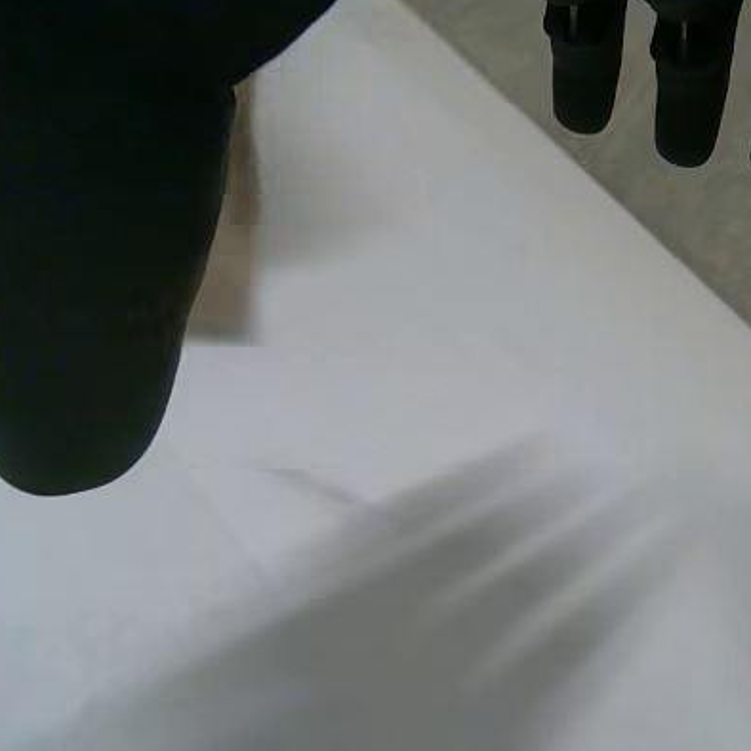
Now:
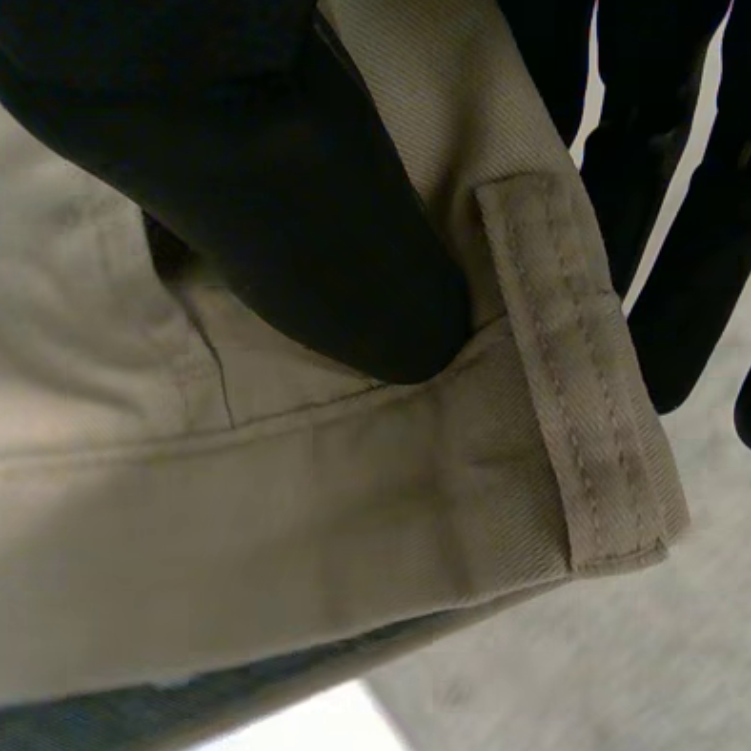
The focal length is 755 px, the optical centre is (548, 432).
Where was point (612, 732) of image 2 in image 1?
out of view
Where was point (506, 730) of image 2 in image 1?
out of view
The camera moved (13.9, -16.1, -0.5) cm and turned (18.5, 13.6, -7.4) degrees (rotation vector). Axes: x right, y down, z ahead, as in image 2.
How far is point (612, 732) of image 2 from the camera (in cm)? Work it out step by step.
Match in image 1: out of view, so can't triangulate
Depth by eye ≈ 64.2 cm
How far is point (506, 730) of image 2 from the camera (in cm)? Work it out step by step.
Match in image 1: out of view, so can't triangulate
Depth by eye ≈ 67.3 cm
